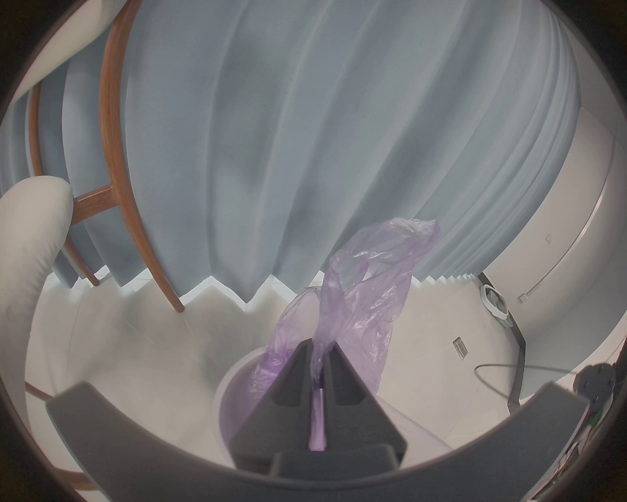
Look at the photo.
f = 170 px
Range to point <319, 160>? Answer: 29.1 centimeters
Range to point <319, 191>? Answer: 32.5 centimeters
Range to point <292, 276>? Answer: 50.0 centimeters
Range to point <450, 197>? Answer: 43.2 centimeters
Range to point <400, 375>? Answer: 48.7 centimeters
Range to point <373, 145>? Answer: 24.2 centimeters
